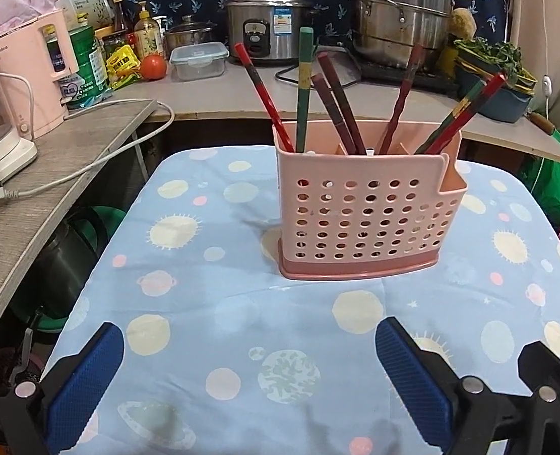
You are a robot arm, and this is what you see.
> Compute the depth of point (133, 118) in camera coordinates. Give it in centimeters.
48 cm
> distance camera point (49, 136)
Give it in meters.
0.46 m
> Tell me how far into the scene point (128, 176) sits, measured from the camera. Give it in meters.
0.62 m
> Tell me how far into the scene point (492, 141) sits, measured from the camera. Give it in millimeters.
536 mm
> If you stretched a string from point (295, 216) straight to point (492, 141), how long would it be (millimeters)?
553 mm
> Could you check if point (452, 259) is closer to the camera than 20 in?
yes
